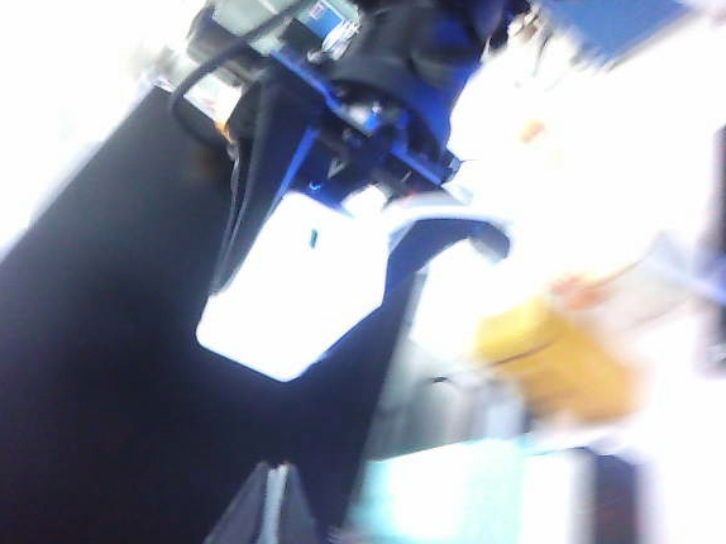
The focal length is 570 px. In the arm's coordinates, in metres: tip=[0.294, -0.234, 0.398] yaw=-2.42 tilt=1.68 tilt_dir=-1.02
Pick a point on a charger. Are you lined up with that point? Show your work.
Charger: at (290, 297)
Where the gripper would land if it went straight down: below the image
Offset right in the image ≈ -0.016 m
Offset up in the image ≈ 0.109 m
Image right, in the arm's axes = (cos(yaw), sin(yaw)) = (cos(-2.42), sin(-2.42)) = (-0.751, -0.661)
Image up, in the arm's axes = (-sin(yaw), cos(yaw)) = (0.661, -0.751)
Move = offset right · image right + offset up · image up = -0.016 · (-0.751, -0.661) + 0.109 · (0.661, -0.751) = (0.084, -0.071) m
Goal = tip + move = (0.294, -0.234) + (0.084, -0.071) = (0.378, -0.305) m
Distance to move = √(0.084² + (-0.071)²) = 0.110 m
Lined up (within 0.02 m)? 0.110 ≥ 0.02, so no
